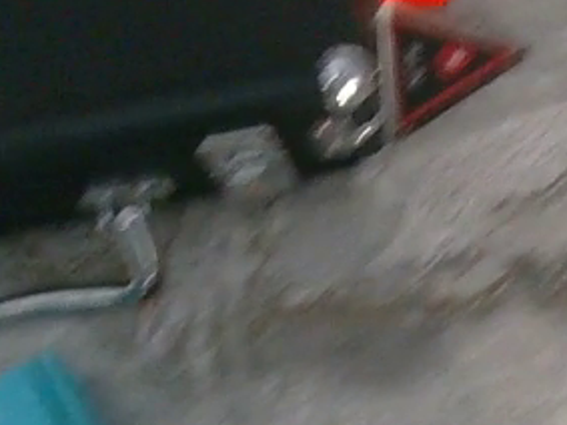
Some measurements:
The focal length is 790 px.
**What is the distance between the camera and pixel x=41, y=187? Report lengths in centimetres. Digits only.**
31.8

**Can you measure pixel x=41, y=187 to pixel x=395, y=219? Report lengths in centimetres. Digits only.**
13.5

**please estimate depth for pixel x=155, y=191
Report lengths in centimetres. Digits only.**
31.6

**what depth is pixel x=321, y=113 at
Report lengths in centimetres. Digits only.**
28.4

